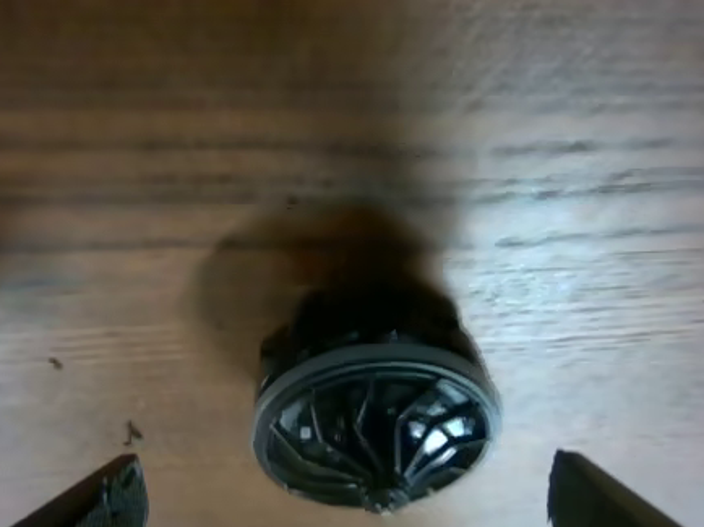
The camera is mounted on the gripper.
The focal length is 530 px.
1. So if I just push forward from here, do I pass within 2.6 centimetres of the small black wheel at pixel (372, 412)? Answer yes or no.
Yes
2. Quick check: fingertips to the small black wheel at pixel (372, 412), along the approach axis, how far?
0.8 centimetres
